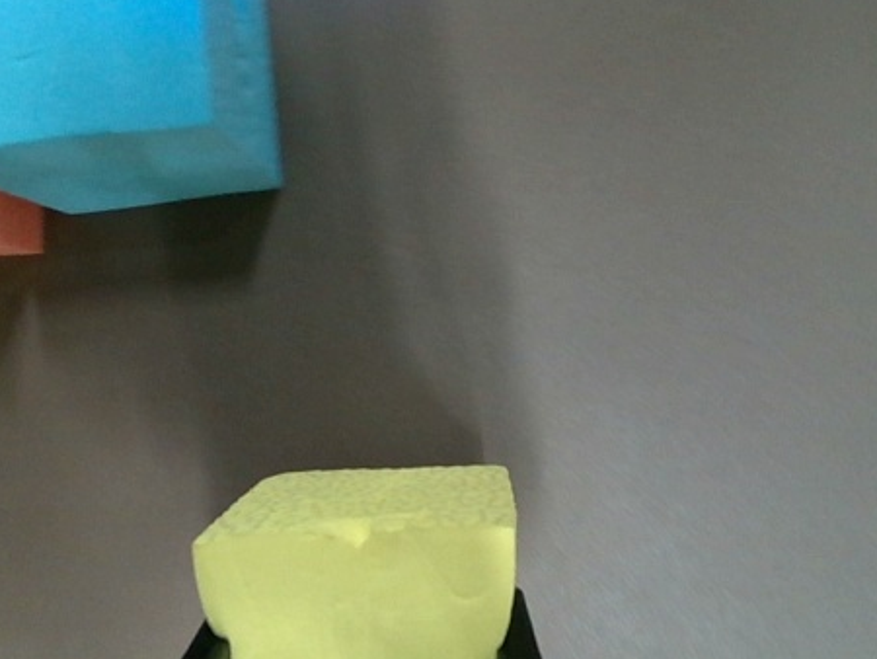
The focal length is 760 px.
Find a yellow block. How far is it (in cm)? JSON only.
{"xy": [359, 585], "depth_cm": 12.9}
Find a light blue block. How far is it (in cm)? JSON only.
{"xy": [86, 14], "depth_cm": 15.0}
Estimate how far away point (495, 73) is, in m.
0.206
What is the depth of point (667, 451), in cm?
20.4
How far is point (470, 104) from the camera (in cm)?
20.6
